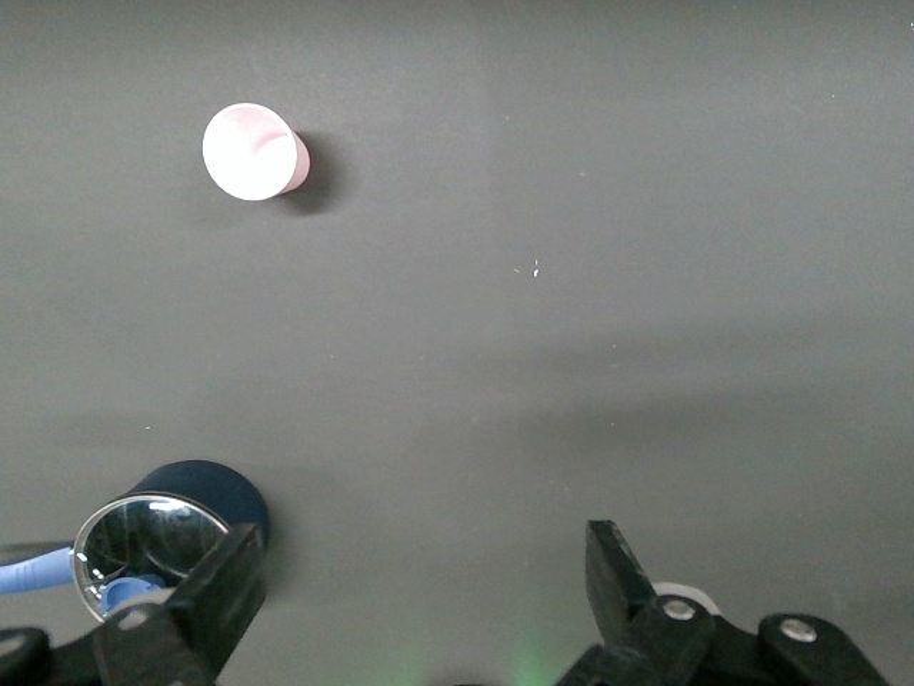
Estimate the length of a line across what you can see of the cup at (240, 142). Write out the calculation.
Physical size ~ 8.2 cm
Edges: (214, 116), (288, 190)
Apparent size = sqrt((288 - 214)**2 + (190 - 116)**2) = 105 px
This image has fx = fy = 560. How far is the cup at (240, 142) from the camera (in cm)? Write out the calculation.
Depth = focal length * physical size / apparent size = 560 * 8.2 / 105 = 43.7 cm
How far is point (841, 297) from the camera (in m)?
0.562
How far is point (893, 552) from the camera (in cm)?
63.0
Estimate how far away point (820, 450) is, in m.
0.601
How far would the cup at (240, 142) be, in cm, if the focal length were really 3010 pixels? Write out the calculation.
Depth = focal length * physical size / apparent size = 3010 * 8.2 / 105 = 235.1 cm
